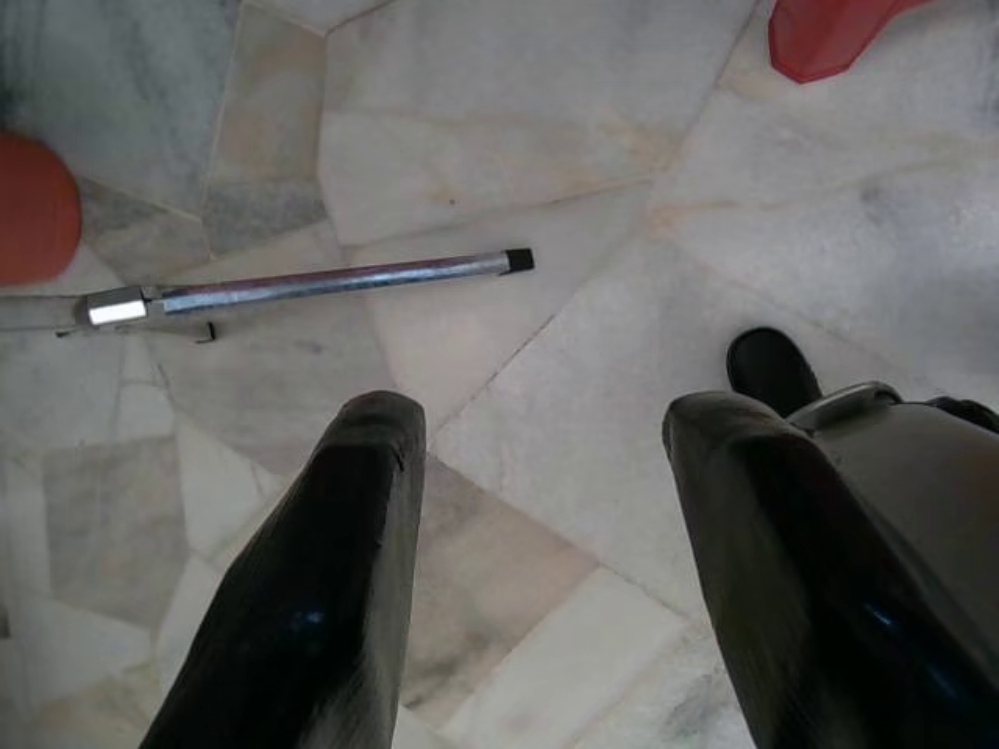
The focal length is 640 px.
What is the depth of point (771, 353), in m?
0.588
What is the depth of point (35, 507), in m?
0.907
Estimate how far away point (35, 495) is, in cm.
90.4
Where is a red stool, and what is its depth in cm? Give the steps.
Pixel: (39, 198)
Endpoints: (40, 145), (40, 280)
Span in the image = 280 - 145 = 135 px
Real span ~ 16.8 cm
Depth = focal length * real span / span in the image = 640 * 16.8 / 135 = 79.6 cm
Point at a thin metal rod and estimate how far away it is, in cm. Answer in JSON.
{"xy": [178, 300], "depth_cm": 43.5}
